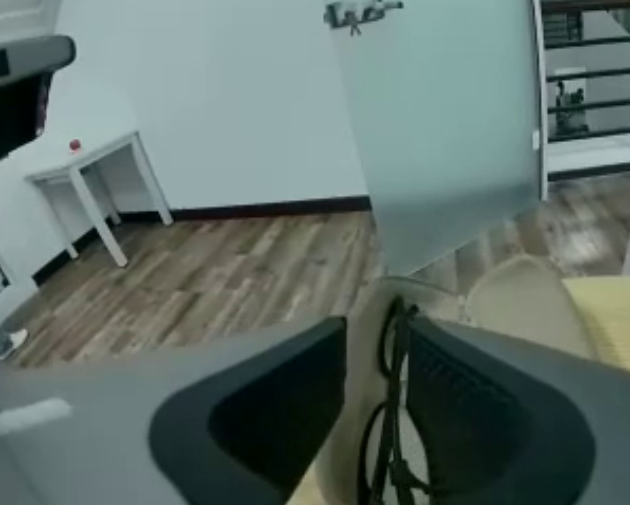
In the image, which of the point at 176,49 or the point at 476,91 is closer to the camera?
the point at 476,91

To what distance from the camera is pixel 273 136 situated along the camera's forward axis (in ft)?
5.610

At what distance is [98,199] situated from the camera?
2.572 meters

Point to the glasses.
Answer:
[385, 421]

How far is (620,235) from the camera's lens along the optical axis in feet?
3.205

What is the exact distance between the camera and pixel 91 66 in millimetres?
1857

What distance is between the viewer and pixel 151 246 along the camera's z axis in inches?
88.05

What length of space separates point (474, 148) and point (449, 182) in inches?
6.82

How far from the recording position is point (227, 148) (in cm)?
187.7

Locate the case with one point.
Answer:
(527,301)

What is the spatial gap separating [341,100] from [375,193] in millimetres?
679

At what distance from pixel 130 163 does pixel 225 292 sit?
146.2 cm

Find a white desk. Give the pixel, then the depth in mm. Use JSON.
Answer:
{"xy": [96, 157], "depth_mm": 1815}

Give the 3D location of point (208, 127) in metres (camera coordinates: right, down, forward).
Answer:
(-0.669, -0.720, 1.826)

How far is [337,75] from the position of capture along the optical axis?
1.371 m

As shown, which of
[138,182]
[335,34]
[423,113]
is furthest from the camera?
[138,182]

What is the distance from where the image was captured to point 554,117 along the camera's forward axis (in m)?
1.322

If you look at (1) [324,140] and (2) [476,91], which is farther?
(1) [324,140]

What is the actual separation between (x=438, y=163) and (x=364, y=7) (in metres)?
0.614

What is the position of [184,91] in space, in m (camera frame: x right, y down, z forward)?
(-0.813, -0.907, 1.722)
